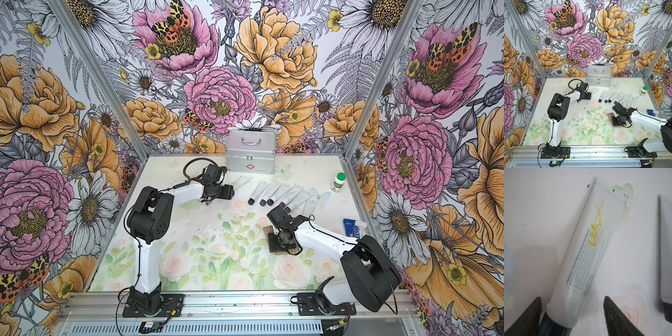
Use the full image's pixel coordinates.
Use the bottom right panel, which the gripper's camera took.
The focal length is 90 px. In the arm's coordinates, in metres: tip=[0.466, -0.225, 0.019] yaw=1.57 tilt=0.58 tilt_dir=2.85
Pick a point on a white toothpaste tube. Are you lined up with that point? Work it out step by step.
White toothpaste tube: at (589, 243)
Where the gripper would land: (574, 303)
Error right in the image ≈ 0.015 m
Error up in the image ≈ 0.057 m
Image right, in the arm's axes = (cos(yaw), sin(yaw)) = (cos(1.57), sin(1.57)) = (0.001, 1.000)
Image up, in the arm's axes = (-sin(yaw), cos(yaw)) = (-1.000, 0.001)
Move = error right * image right + error up * image up = 0.015 * (0.001, 1.000) + 0.057 * (-1.000, 0.001) = (-0.057, 0.015) m
New position = tip + move = (0.466, -0.225) + (-0.057, 0.015) = (0.409, -0.210) m
Distance to move = sqrt((-0.057)^2 + 0.015^2) = 0.059 m
Lined up (within 0.02 m)? 0.059 >= 0.02, so no
